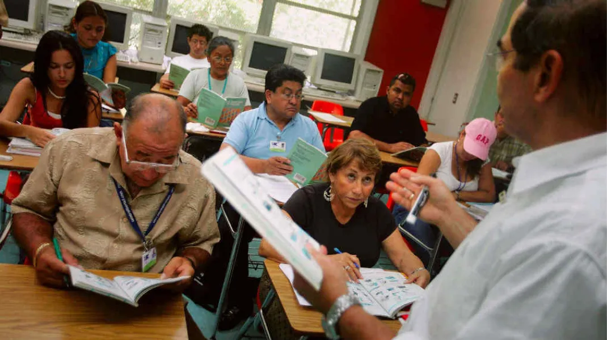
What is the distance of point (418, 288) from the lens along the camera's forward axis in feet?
6.38

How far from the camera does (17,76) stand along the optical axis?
5.89 m

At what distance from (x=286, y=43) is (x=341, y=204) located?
448cm

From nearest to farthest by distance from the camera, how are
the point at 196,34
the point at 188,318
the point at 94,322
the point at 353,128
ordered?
the point at 94,322
the point at 188,318
the point at 353,128
the point at 196,34

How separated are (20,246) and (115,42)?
4.76 meters

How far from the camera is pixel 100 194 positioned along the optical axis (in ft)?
5.44

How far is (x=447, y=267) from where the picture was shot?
85 centimetres

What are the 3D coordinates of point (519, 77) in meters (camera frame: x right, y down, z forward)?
(0.36, -0.15, 0.77)

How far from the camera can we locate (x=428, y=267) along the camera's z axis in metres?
3.09

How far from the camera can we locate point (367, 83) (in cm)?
675

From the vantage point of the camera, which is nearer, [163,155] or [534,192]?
[534,192]

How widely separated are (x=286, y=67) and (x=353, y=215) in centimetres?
155

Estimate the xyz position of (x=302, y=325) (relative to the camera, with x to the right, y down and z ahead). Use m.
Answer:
(0.00, 0.52, 1.54)

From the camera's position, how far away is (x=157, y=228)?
1.72 metres

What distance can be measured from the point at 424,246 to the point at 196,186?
5.72 ft

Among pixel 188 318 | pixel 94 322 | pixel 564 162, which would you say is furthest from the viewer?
pixel 188 318

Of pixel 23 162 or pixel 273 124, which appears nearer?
pixel 23 162

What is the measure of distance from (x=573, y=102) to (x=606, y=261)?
241 mm

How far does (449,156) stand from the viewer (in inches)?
134

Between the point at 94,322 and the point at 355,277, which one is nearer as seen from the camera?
the point at 94,322

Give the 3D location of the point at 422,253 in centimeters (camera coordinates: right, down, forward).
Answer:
(84, 59, 325)

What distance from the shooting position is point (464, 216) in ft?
4.05

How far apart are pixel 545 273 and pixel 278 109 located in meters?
2.75
